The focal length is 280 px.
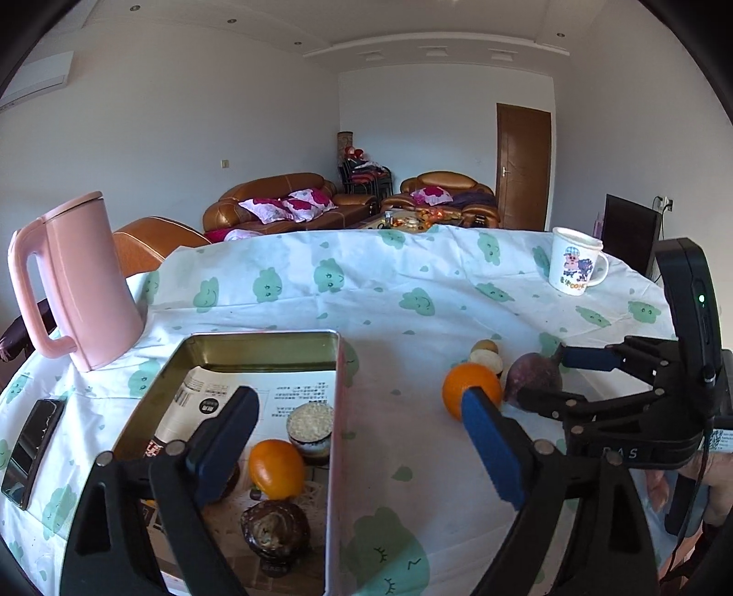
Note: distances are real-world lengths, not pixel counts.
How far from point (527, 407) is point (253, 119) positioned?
11.450ft

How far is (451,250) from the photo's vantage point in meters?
0.43

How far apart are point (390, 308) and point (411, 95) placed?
460.8cm

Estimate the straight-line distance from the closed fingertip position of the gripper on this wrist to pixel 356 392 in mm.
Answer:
103

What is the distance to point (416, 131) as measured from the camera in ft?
11.88

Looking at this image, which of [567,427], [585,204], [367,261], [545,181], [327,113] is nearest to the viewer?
[567,427]

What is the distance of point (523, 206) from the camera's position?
353.8 cm

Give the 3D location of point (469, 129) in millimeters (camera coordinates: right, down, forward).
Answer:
(1668, -2772, 3309)

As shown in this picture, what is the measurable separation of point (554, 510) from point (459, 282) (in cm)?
39.2

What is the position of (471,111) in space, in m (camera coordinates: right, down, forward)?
(1.695, -3.041, 3.153)

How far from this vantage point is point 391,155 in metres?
3.96

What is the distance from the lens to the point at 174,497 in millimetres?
48

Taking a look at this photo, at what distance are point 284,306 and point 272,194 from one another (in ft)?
9.13

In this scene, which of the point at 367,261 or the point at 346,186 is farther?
the point at 346,186

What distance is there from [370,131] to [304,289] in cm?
458.2

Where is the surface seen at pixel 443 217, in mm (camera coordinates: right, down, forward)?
(687, -781, 2110)

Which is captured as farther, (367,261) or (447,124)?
(447,124)

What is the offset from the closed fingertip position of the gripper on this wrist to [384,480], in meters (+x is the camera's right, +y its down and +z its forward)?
(0.017, 0.072, 0.026)

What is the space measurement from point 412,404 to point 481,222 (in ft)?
11.02

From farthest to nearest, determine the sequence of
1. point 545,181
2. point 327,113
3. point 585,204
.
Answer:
point 327,113, point 545,181, point 585,204

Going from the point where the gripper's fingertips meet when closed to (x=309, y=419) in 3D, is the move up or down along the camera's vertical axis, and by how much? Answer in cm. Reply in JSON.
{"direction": "down", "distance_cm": 3.2}

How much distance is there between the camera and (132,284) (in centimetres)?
37.9

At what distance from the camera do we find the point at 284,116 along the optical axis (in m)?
2.88

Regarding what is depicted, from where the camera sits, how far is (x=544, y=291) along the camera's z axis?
38.2 centimetres

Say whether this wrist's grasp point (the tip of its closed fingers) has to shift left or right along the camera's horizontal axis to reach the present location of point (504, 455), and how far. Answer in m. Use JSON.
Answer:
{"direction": "right", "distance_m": 0.046}

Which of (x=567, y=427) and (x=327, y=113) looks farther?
(x=327, y=113)

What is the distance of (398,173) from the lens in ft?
13.31
